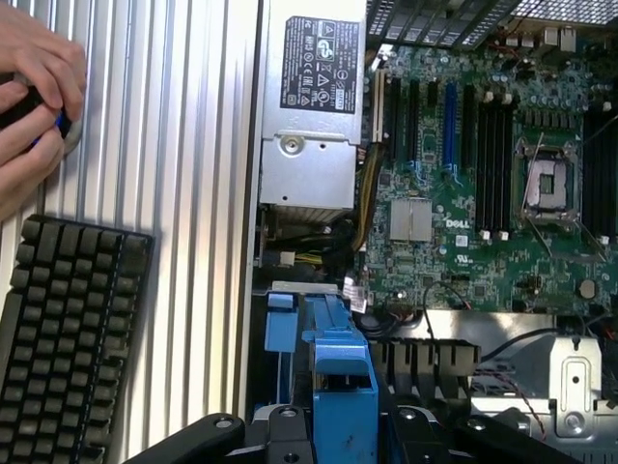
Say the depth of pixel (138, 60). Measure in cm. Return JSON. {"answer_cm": 40.9}
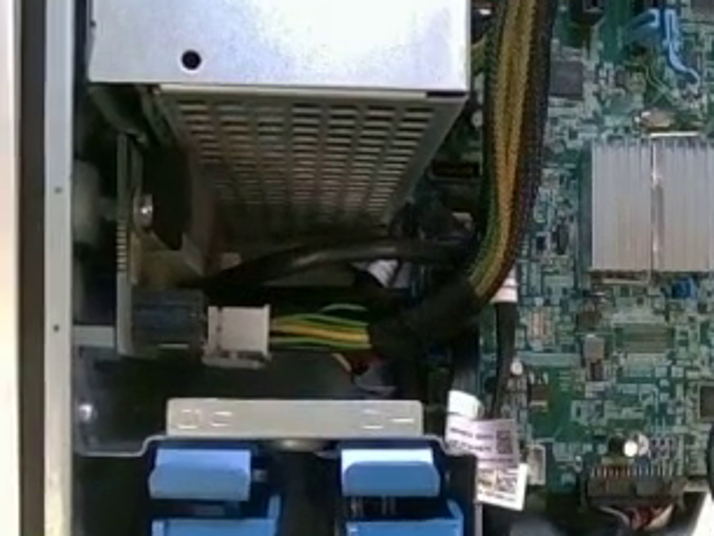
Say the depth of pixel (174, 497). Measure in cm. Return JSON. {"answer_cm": 15.1}
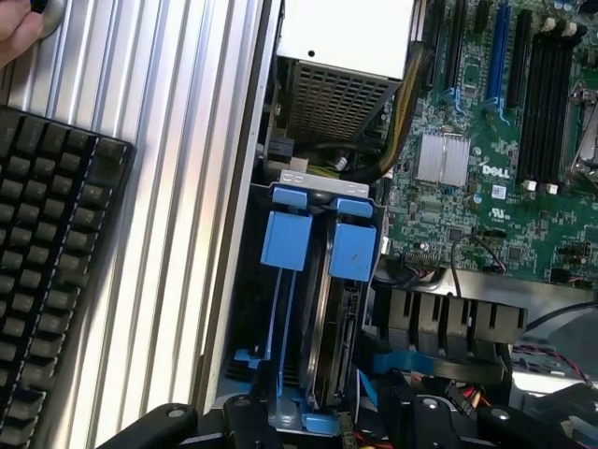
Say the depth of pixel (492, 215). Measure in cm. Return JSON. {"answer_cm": 32.7}
